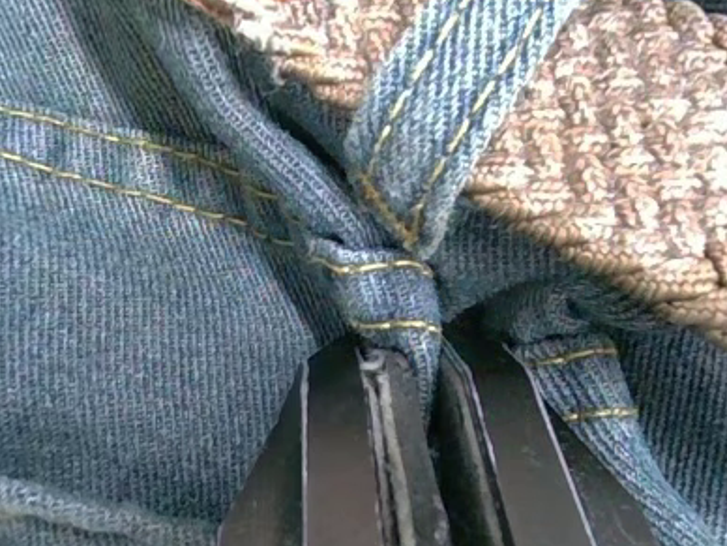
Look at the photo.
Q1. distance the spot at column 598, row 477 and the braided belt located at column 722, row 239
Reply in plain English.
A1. The braided belt located at column 722, row 239 lies at a distance from the spot at column 598, row 477 of about 1.1 in.

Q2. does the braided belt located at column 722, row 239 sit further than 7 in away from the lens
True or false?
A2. False

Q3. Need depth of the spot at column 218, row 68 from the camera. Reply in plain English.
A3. The distance from the camera to the spot at column 218, row 68 comes out to 3.4 in.

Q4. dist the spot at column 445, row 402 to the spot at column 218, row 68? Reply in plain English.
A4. The segment joining the spot at column 445, row 402 and the spot at column 218, row 68 has a length of 1.8 in.

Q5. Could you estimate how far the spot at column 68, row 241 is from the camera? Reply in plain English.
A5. The spot at column 68, row 241 is at a depth of 3.7 in.

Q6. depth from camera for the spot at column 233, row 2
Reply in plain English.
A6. In this image, the depth of the spot at column 233, row 2 is roughly 3.0 in.

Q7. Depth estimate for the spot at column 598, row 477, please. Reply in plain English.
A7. The spot at column 598, row 477 is at a depth of 2.5 in.

